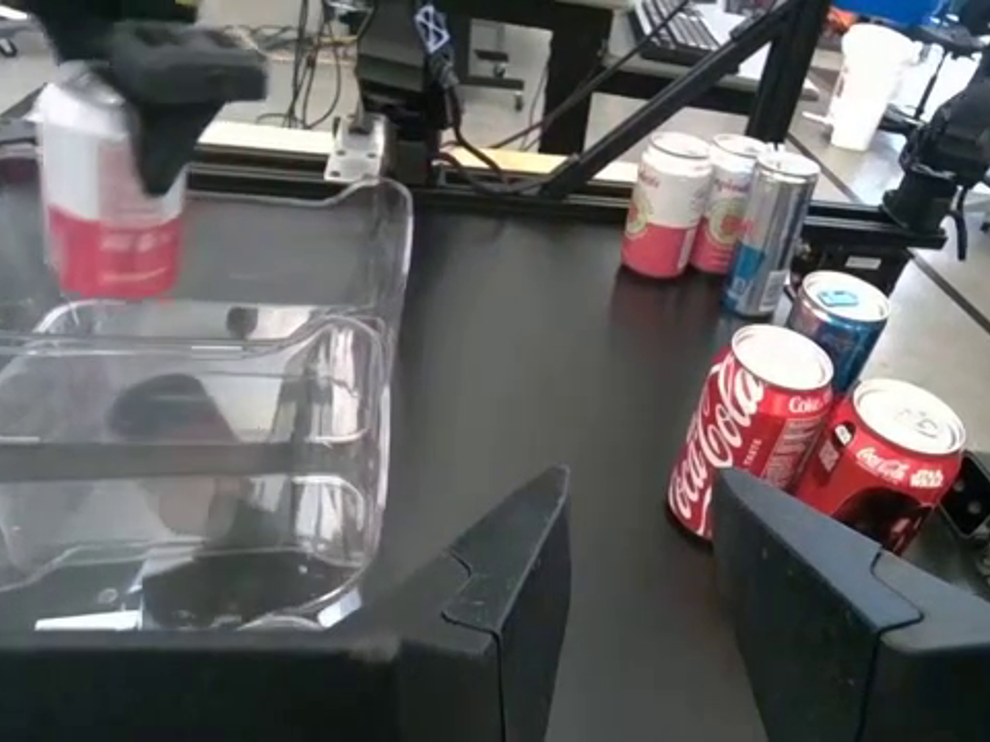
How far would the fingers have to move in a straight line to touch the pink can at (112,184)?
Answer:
The Euclidean distance from the gripper fingertips to the pink can at (112,184) is 0.368 m.
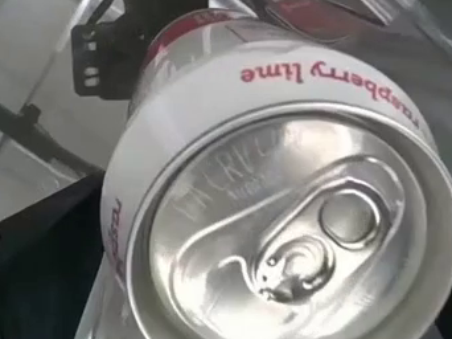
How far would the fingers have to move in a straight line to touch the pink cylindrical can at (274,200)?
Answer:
The Euclidean distance from the gripper fingertips to the pink cylindrical can at (274,200) is 0.023 m.
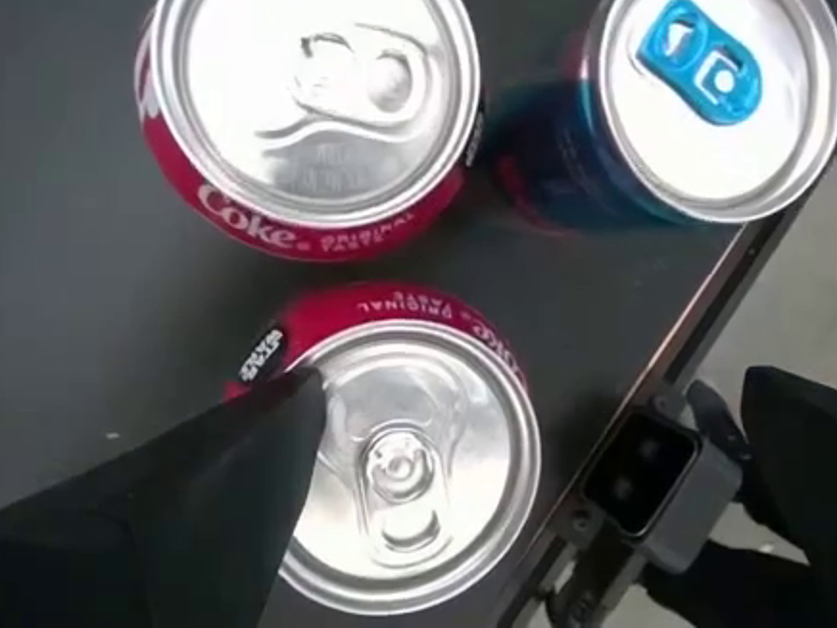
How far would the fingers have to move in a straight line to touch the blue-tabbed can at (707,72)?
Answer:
The Euclidean distance from the gripper fingertips to the blue-tabbed can at (707,72) is 0.067 m.
